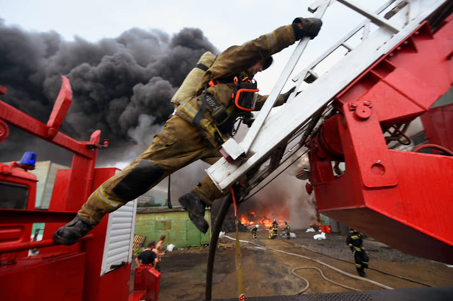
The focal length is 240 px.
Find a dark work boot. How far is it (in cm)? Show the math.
Location: (72, 231)
Opposite edges: (54, 240), (93, 224)
Apparent size = √((93 − 54)² + (240 − 224)²) = 42 px
Actual size ≈ 26.1 cm
Distance = focal length × actual size ÷ apparent size = 240 × 26.1 ÷ 42 = 149.1 cm
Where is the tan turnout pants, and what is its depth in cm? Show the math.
Location: (155, 169)
Opposite edges: (77, 213), (207, 141)
Apparent size = √((207 − 77)² + (213 − 141)²) = 149 px
Actual size ≈ 94.8 cm
Distance = focal length × actual size ÷ apparent size = 240 × 94.8 ÷ 149 = 152.7 cm
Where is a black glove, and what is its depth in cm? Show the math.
Location: (306, 27)
Opposite edges: (293, 29), (321, 25)
Apparent size = √((321 − 293)² + (29 − 25)²) = 28 px
Actual size ≈ 17.9 cm
Distance = focal length × actual size ÷ apparent size = 240 × 17.9 ÷ 28 = 153.4 cm
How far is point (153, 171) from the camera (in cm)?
148.1
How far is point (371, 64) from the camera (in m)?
1.41
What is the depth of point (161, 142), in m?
1.57
